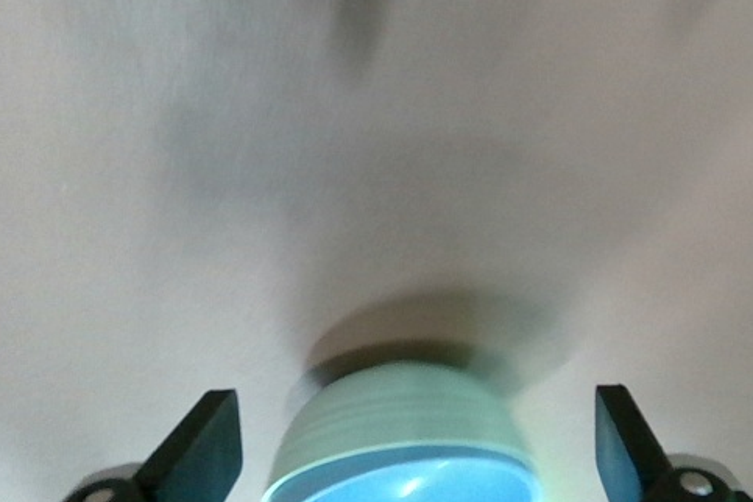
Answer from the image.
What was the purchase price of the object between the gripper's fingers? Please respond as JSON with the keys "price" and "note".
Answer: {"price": null, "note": "The price cannot be determined from the photo."}
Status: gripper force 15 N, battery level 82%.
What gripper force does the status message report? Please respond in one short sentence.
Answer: The reported gripper force is 15 N.
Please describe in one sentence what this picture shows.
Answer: A pale green, rounded, bowl-like object with a bright blue interior is seen between two dark gripper fingers against a plain, pale surface.
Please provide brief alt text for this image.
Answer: Pale green bowl between dark gripper fingers
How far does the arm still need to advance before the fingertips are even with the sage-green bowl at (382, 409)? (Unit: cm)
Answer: 9.3 cm
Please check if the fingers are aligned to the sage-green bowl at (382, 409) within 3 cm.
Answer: no
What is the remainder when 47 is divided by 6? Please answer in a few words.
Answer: The remainder is 5.
